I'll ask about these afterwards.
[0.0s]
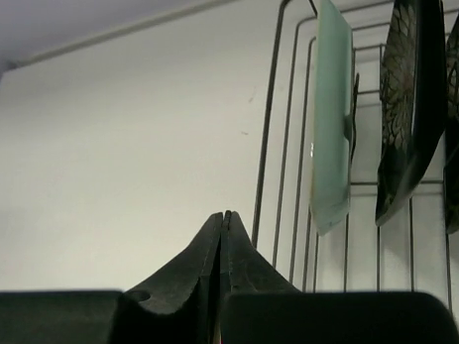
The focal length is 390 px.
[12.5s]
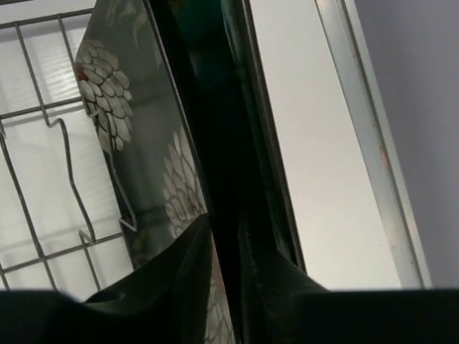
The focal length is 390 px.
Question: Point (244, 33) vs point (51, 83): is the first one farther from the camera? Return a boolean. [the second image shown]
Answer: false

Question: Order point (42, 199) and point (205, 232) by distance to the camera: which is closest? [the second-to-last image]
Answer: point (205, 232)

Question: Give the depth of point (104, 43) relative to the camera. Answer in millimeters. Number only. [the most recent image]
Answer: 198

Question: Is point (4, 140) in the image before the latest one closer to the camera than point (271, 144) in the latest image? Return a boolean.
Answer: false

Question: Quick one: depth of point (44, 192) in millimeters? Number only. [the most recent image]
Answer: 317

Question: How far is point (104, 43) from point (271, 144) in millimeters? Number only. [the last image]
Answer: 122

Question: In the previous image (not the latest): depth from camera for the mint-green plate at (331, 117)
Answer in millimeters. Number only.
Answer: 293

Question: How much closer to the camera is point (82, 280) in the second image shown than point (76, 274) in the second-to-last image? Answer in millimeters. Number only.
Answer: 238

